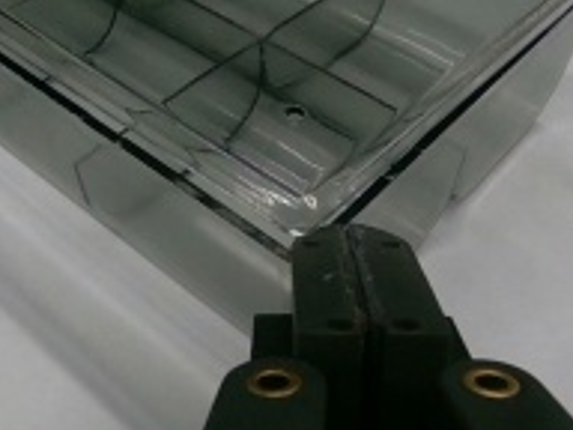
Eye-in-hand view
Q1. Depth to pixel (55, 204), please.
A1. Looks like 6.6 inches.

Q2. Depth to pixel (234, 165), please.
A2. Looks like 4.4 inches.

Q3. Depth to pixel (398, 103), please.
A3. Looks like 7.8 inches.

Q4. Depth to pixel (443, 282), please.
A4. Looks like 6.1 inches.

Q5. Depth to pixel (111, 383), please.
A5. Looks like 5.4 inches.

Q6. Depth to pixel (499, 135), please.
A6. Looks like 6.5 inches.

